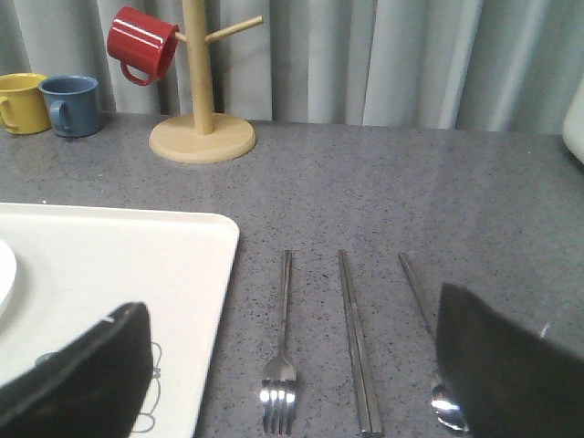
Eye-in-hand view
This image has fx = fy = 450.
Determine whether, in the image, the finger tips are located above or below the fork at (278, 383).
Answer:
In the image, the finger tips are above the fork at (278, 383).
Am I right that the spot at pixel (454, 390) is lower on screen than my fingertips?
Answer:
Yes.
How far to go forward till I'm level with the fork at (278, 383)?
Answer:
16.2cm along the approach axis.
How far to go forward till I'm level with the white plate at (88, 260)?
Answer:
28.2cm along the approach axis.
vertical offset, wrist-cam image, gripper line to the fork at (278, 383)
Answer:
Moving 16.1cm down aligns it.
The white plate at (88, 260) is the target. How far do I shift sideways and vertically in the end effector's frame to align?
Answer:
Move the gripper 19.4cm left and 12.4cm down.
